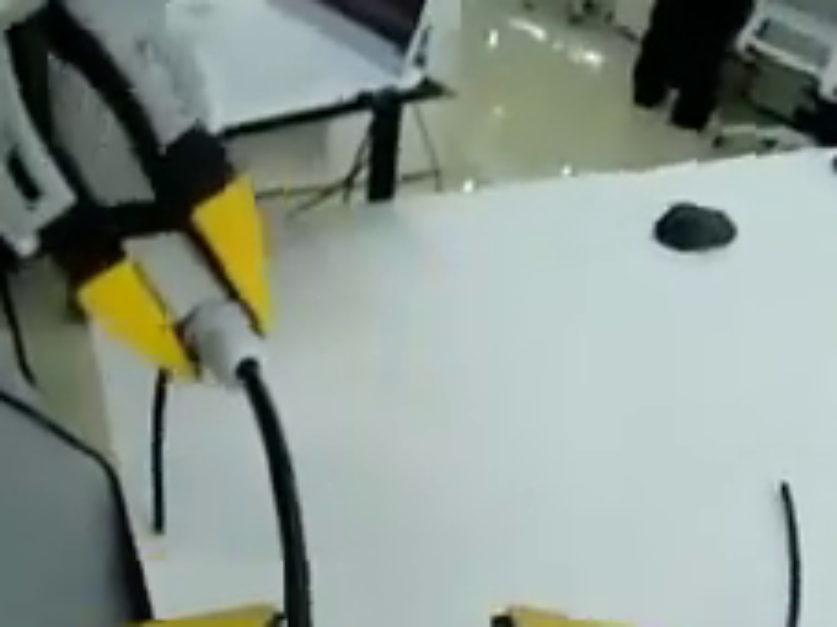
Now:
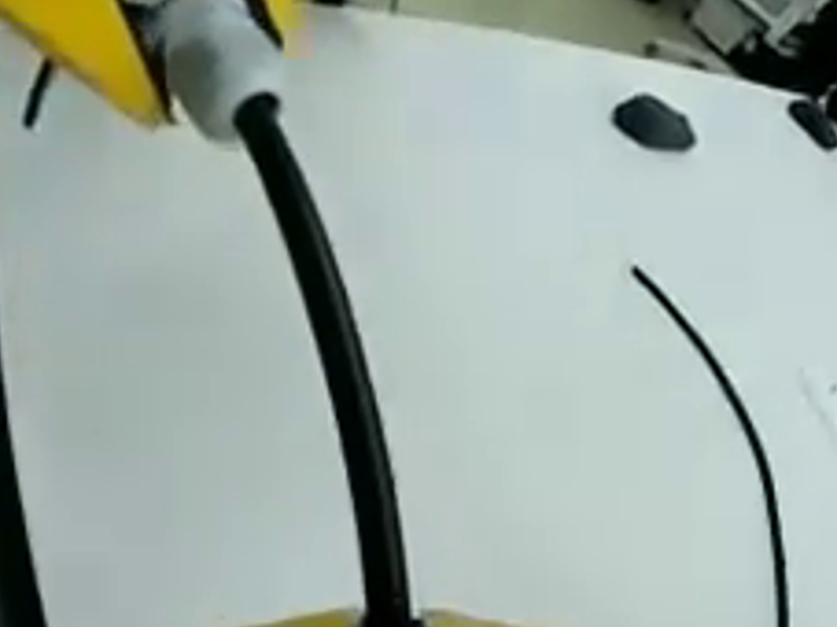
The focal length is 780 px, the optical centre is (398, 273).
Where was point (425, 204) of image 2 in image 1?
[488, 363]
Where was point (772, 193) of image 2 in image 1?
[825, 257]
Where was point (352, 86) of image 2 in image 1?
[407, 271]
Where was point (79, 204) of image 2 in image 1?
[184, 426]
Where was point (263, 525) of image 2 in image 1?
out of view
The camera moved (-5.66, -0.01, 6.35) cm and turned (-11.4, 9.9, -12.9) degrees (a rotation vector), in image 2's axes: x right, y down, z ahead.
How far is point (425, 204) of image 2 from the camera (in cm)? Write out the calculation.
Match in image 1: (488, 363)
Lens distortion: small
Without the rotation = (488, 363) rotated by (11.4, -9.9, 12.9) degrees = (349, 211)
Parallax in x = 349 - 425 = -76 px
Pixels from centre = 349 - 398 = -49 px
Depth = (focal length * move right - pixels from centre * move ahead) / parallax = (780 * (-5.66) - (-49) * 6.35) / (-76) = (-4414.8 - (-311.15)) / (-76) = -4103.65 / (-76) = 54.0 cm
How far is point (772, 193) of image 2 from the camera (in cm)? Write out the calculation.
Match in image 1: (825, 257)
Lens distortion: too large to triangulate
Depth ≈ 80.1 cm
